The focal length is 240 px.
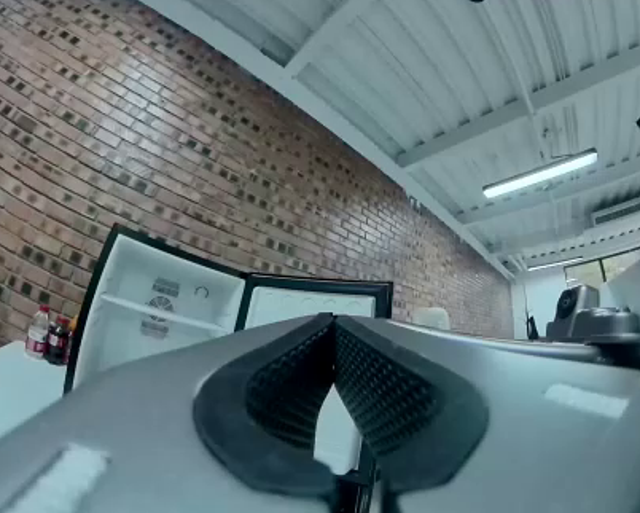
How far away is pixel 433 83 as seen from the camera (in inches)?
58.24

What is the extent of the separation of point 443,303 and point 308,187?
200.3cm

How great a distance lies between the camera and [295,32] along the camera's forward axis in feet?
4.119

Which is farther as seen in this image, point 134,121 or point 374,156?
point 374,156

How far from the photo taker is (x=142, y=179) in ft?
2.729

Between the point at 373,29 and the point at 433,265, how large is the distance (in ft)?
7.447

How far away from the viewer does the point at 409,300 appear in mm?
2009

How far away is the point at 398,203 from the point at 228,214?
1601 mm

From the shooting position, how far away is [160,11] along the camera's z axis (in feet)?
2.578

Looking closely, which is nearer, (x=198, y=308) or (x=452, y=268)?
(x=198, y=308)

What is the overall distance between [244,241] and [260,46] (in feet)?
5.109

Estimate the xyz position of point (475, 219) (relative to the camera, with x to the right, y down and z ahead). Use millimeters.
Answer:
(2344, -483, 3194)

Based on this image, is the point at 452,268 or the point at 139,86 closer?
the point at 139,86

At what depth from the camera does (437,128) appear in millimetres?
1929

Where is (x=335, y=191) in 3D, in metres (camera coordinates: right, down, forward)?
(0.102, -0.435, 1.576)

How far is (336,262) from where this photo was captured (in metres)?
1.504

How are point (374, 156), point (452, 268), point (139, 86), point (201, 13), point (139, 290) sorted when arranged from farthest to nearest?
point (452, 268) > point (374, 156) > point (201, 13) > point (139, 86) > point (139, 290)

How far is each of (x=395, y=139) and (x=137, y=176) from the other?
2232mm

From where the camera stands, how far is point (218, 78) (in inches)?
41.87

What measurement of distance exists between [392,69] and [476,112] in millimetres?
910

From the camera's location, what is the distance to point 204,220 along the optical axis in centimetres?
100.4

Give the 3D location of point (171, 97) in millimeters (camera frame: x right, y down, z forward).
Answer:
(-746, -731, 896)

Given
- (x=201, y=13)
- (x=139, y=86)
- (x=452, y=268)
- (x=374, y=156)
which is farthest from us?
(x=452, y=268)
